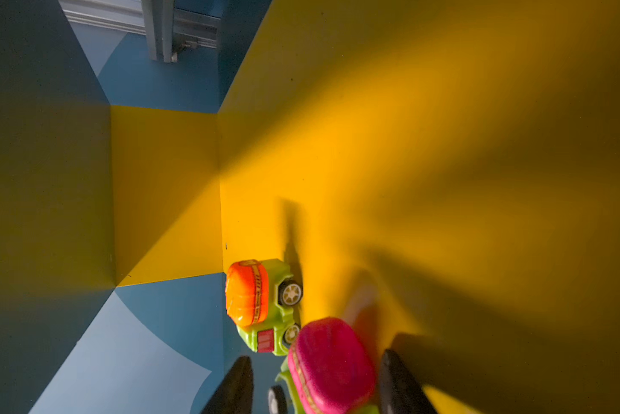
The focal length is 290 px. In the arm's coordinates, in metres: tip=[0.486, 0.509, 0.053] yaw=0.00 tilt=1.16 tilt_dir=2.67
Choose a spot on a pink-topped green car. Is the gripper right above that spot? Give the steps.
Pink-topped green car: at (331, 369)
Going straight down, the gripper lands at: (315, 373)
Error right in the picture ≈ 0.002 m
Error up in the picture ≈ 0.001 m
Picture right, in the arm's axes = (cos(yaw), sin(yaw)) = (cos(0.00), sin(0.00)) = (1.000, 0.000)
Picture up, in the arm's axes = (-sin(yaw), cos(yaw)) = (0.000, 1.000)
Move = error right × picture right + error up × picture up = 0.002 × (1.000, 0.000) + 0.001 × (0.000, 1.000) = (0.002, 0.001) m
New position = tip + move = (0.486, 0.509) + (0.002, 0.001) = (0.488, 0.510) m
Distance to move = √(0.002² + 0.001²) = 0.002 m
Lined up (within 0.02 m)? 0.002 < 0.02, so yes
